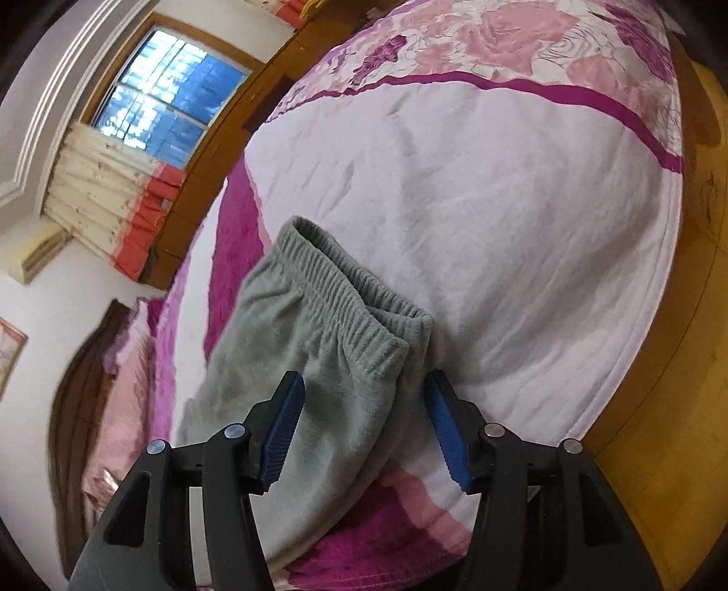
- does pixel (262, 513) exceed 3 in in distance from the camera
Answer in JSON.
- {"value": true}
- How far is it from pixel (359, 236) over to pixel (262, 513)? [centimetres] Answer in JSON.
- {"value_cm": 18.7}
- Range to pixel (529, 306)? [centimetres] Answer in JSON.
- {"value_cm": 8.6}
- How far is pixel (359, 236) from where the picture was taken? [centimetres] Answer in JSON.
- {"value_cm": 15.7}
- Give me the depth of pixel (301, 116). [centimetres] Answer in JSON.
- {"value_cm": 41.1}
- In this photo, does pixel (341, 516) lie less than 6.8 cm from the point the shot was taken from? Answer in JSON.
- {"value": false}
